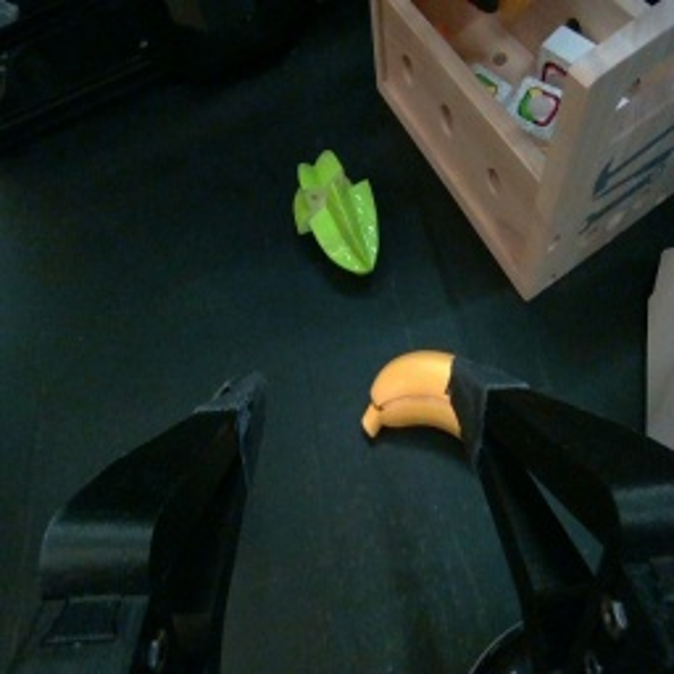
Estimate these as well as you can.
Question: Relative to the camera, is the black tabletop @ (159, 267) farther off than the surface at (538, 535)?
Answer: Yes.

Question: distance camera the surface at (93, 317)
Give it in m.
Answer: 0.364m or so.

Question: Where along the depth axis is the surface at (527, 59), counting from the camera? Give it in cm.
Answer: About 34.4cm.

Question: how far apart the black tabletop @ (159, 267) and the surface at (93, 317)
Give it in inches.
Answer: Best guess: 2.6in.

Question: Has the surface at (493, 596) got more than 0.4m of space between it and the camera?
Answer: No.

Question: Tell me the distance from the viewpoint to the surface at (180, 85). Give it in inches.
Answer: I'd estimate 18.7in.

